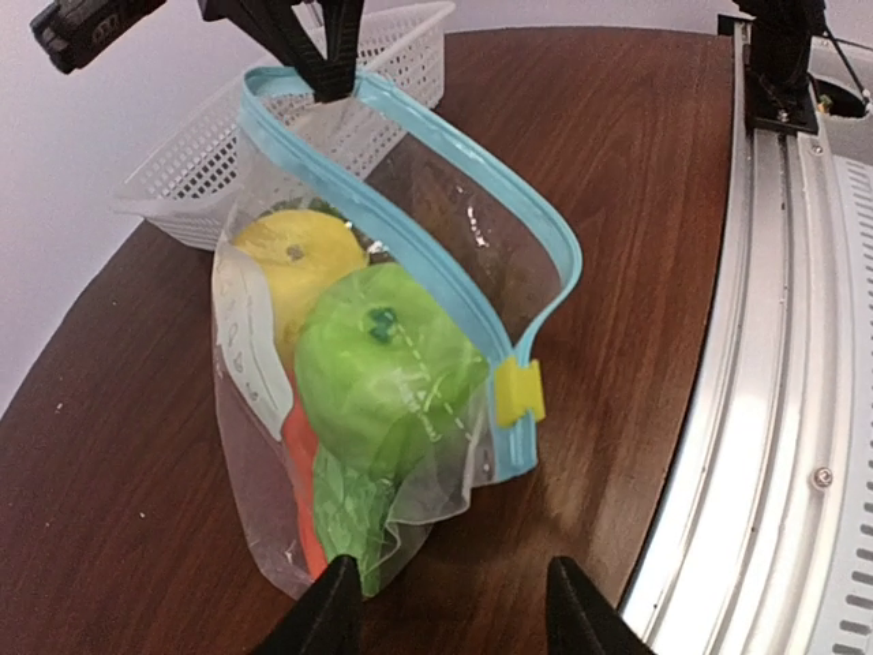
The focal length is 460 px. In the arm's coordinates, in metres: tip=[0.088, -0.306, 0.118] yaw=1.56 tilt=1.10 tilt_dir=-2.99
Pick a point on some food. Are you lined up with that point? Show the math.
Food: at (304, 266)
Where the gripper would land if lowered straight down: (524, 608)
Offset right in the image ~ -0.060 m
Offset up in the image ~ 0.112 m
Image right, in the arm's axes = (cos(yaw), sin(yaw)) = (cos(1.56), sin(1.56)) = (0.011, 1.000)
Image up, in the arm's axes = (-sin(yaw), cos(yaw)) = (-1.000, 0.011)
Move = offset right * image right + offset up * image up = -0.060 * (0.011, 1.000) + 0.112 * (-1.000, 0.011) = (-0.113, -0.059) m
Goal = tip + move = (0.088, -0.306) + (-0.113, -0.059) = (-0.025, -0.365) m
Distance to move = sqrt((-0.113)**2 + (-0.059)**2) = 0.127 m
Lined up (within 0.02 m)? 0.127 >= 0.02, so no
